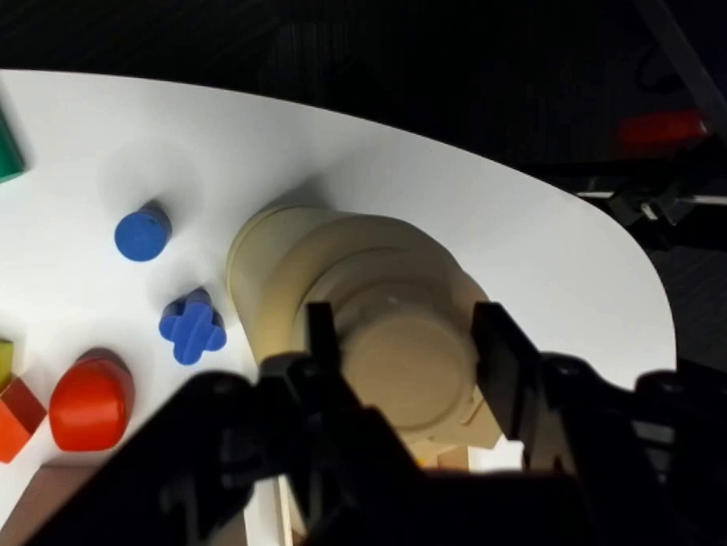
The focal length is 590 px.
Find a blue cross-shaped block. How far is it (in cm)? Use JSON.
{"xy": [189, 322], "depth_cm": 37.5}
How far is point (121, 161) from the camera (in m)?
0.394
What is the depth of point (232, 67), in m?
1.145
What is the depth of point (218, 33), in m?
1.132
